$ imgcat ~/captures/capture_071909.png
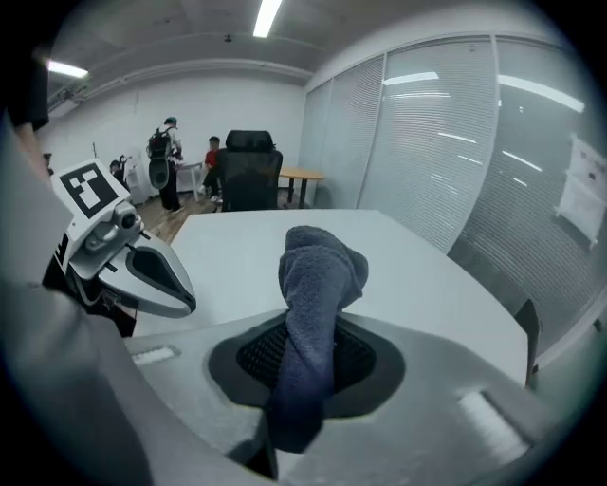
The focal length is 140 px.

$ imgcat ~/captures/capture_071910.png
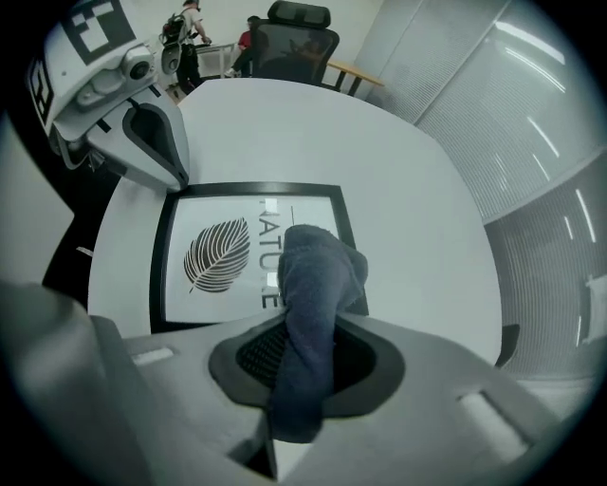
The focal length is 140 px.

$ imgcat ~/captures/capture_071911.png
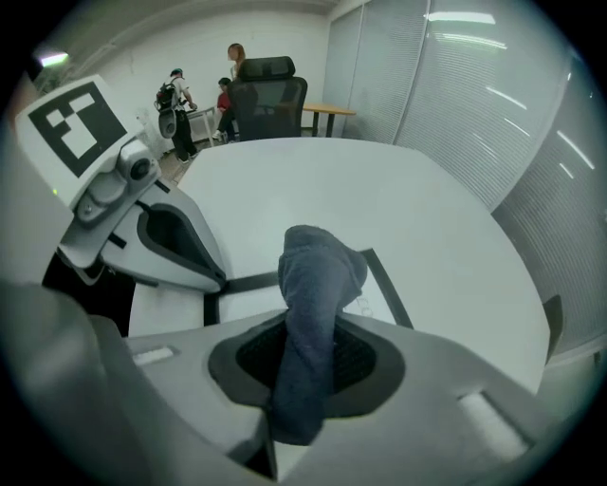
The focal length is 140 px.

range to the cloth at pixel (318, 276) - 92 mm.
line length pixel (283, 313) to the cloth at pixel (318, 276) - 37 mm.
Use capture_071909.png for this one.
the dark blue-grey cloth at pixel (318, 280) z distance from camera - 92 mm.
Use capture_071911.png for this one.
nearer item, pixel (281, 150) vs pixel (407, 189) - Pixel (407, 189).
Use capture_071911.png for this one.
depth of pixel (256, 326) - 73 mm.
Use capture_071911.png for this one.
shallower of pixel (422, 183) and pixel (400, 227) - Pixel (400, 227).
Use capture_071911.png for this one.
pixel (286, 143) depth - 400 mm.
